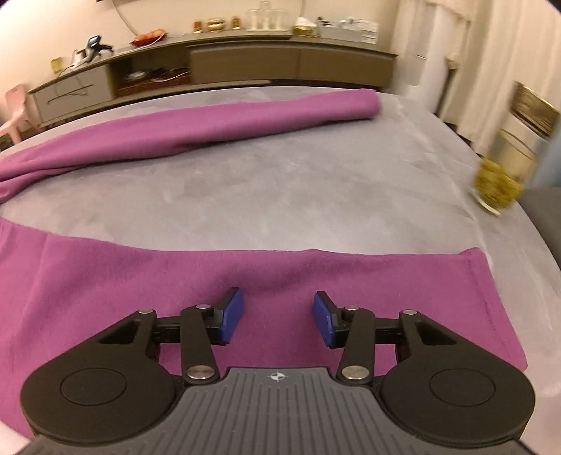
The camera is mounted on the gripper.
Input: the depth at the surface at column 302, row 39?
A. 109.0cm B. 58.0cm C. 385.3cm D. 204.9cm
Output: A
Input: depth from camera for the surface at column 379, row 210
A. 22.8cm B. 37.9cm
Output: A
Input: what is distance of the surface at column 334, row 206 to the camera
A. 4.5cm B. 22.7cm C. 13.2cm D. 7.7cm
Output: B
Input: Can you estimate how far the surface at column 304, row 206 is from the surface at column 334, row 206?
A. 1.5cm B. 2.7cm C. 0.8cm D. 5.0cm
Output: B
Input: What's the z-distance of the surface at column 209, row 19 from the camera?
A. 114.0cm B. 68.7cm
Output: A
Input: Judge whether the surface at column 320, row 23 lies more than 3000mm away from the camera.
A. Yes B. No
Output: B
